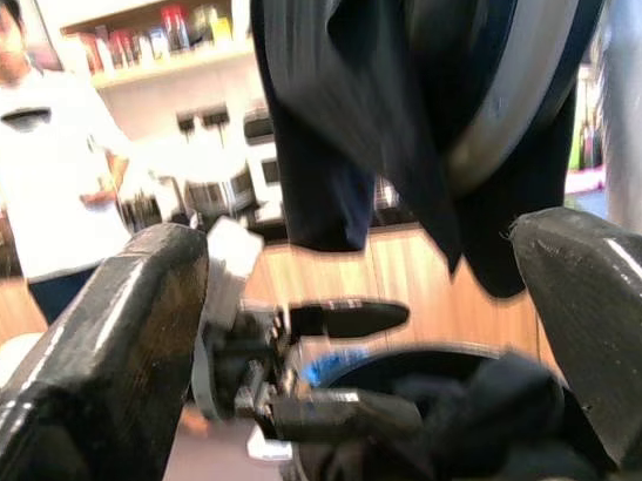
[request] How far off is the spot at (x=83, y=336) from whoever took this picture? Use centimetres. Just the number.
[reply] 6
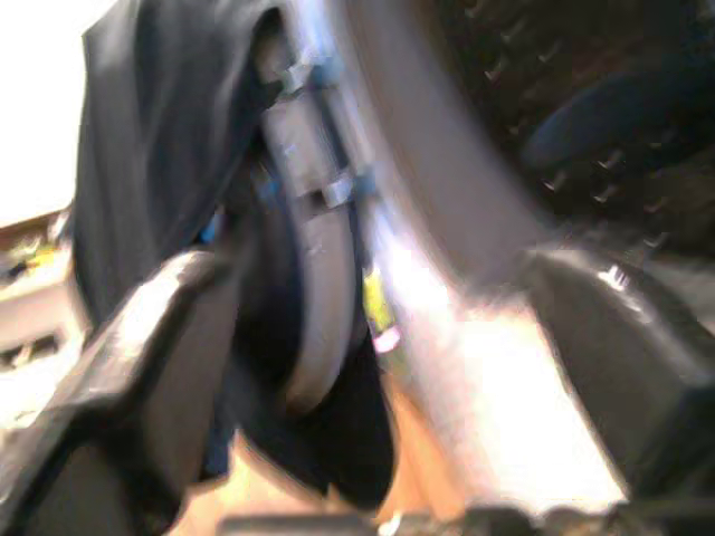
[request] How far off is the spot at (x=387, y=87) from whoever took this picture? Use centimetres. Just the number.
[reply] 28
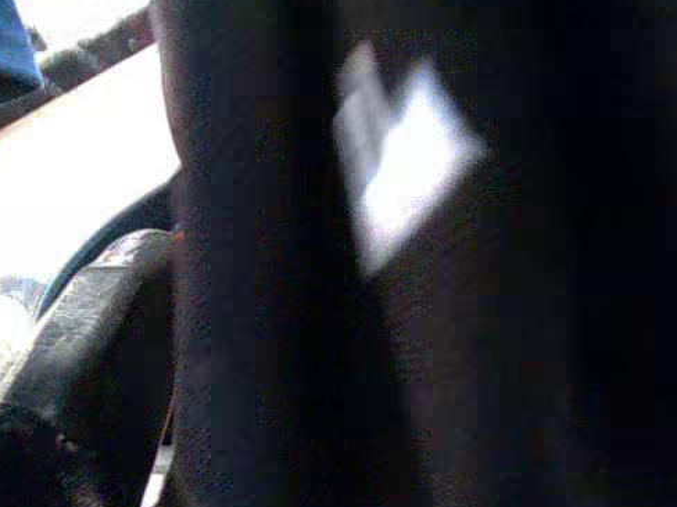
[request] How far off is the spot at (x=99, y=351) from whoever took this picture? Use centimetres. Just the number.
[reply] 6
